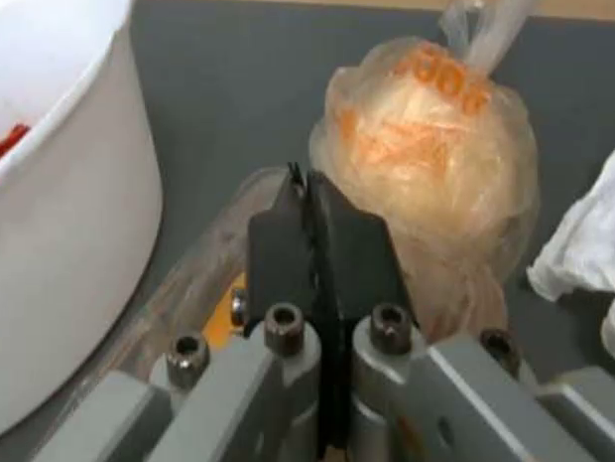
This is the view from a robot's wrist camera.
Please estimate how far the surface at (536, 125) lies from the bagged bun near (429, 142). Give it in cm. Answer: 9.2
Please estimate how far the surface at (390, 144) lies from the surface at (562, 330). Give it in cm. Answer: 7.9
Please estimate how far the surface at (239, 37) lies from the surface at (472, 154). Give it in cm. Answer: 26.3
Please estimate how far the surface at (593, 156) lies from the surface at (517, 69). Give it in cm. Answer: 6.7
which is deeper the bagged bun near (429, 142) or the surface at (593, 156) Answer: surface at (593, 156)
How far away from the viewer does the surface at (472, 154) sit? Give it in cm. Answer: 18.5
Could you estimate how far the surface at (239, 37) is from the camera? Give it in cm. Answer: 39.7
